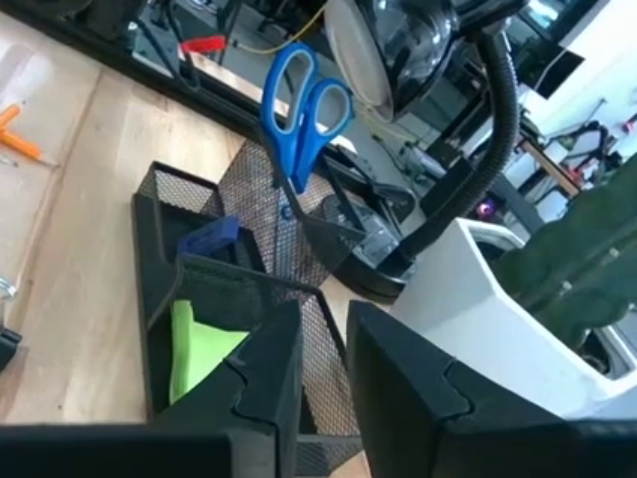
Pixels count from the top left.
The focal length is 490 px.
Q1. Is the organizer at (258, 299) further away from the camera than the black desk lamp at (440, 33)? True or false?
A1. False

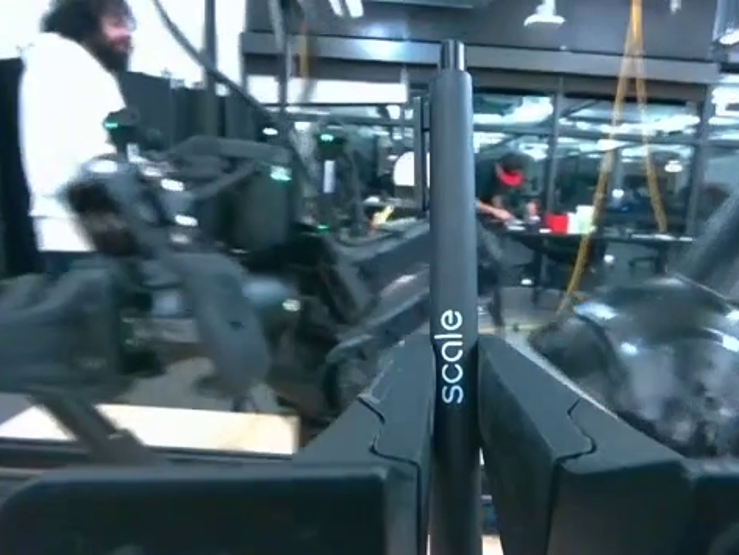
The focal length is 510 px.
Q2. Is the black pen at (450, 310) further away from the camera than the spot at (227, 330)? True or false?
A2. False

